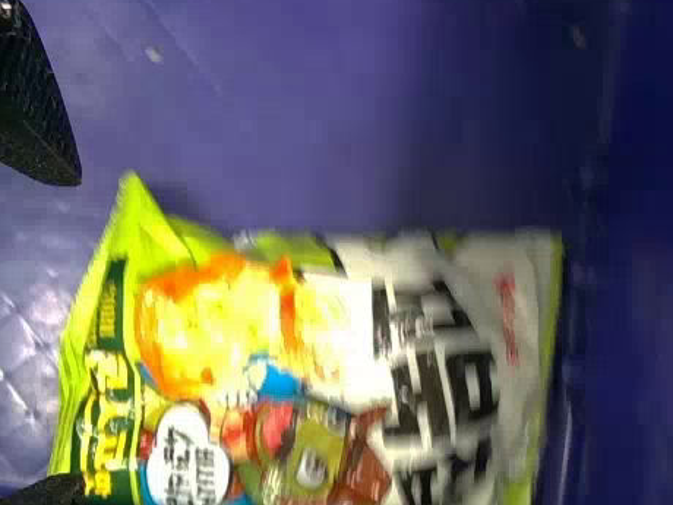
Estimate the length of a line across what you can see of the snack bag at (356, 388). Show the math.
Real span ≈ 23.4 cm
Endpoints: (60, 346), (544, 415)
Span in pixels = √((544 − 60)² + (415 − 346)²) = 489 px
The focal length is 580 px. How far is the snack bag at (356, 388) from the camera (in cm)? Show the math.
Depth = focal length × real span / span in pixels = 580 × 23.4 / 489 = 27.8 cm
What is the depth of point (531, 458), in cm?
27.7
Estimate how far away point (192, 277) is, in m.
0.26
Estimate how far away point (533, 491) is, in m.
0.28
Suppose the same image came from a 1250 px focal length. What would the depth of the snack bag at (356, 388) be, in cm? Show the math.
Depth = focal length × real span / span in pixels = 1250 × 23.4 / 489 = 59.8 cm
